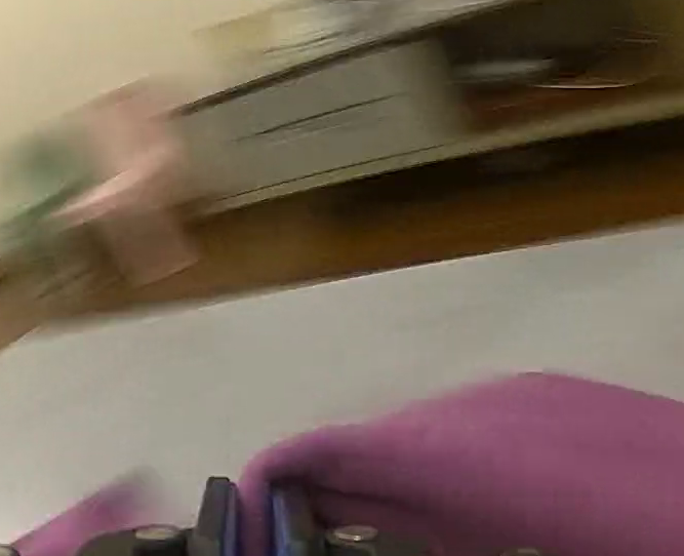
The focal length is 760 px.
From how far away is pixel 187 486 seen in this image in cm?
38.5

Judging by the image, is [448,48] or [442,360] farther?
[448,48]

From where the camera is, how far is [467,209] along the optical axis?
161.1 centimetres

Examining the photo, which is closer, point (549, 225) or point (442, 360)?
point (442, 360)

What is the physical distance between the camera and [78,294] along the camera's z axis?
2.226 m

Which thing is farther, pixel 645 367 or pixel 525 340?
pixel 525 340

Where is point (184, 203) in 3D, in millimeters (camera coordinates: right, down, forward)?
(-489, -235, 2338)

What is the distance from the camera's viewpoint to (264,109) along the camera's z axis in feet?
5.494

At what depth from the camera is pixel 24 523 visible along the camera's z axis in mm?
416

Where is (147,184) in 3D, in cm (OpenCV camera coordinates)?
(-57.9, -28.7, 222.6)

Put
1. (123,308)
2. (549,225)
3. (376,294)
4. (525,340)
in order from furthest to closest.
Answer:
(123,308) → (549,225) → (376,294) → (525,340)

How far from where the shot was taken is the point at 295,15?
1735mm

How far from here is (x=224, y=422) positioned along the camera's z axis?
1.402ft

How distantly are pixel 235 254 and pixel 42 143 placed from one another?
966 millimetres

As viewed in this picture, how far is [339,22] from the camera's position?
1590mm

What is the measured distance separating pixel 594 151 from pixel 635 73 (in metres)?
0.273

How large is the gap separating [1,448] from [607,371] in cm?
42.1

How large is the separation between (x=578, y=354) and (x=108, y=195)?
6.166ft

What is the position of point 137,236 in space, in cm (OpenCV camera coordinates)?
(-57.0, -12.1, 208.6)

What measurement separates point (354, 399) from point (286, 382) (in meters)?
0.056

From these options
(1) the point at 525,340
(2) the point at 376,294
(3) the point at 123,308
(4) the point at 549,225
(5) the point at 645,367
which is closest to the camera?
(5) the point at 645,367

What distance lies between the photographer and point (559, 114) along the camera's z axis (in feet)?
4.601

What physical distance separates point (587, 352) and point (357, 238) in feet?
4.528
